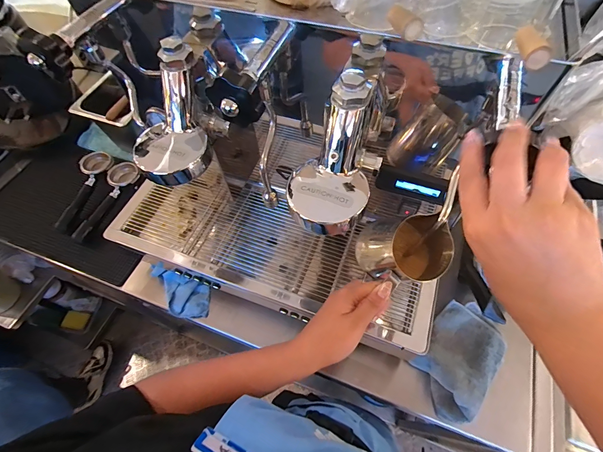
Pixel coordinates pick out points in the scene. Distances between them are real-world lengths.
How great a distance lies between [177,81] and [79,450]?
1.194 ft

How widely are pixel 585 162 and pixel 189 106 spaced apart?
18.72 inches

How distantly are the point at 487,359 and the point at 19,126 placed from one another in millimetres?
1147

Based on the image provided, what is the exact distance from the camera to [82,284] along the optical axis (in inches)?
47.11

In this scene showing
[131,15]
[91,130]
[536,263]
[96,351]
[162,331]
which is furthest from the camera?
[162,331]

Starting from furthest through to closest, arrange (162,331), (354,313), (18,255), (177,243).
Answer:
(162,331)
(18,255)
(177,243)
(354,313)

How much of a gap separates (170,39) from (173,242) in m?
0.340

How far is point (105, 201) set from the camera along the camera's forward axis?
70.1 centimetres

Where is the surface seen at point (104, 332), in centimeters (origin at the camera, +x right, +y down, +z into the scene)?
(-85.1, 46.0, 133.5)

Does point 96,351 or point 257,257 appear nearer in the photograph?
point 257,257

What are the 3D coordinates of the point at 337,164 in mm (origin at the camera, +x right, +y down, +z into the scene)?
(42, -71, 355)

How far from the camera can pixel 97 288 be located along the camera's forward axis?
3.932 feet

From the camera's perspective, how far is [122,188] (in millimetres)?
705

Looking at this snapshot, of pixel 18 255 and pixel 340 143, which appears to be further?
pixel 18 255

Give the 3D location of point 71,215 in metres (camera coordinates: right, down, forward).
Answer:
(-0.516, -0.024, 0.690)

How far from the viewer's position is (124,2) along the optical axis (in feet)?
1.366

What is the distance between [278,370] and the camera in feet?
1.049

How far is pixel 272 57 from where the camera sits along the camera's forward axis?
0.347 metres

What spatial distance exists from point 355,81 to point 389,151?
9.47 inches

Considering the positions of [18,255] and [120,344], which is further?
[120,344]

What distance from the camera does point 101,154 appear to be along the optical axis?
74.1cm

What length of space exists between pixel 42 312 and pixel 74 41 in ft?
4.752

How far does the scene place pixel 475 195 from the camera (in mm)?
227
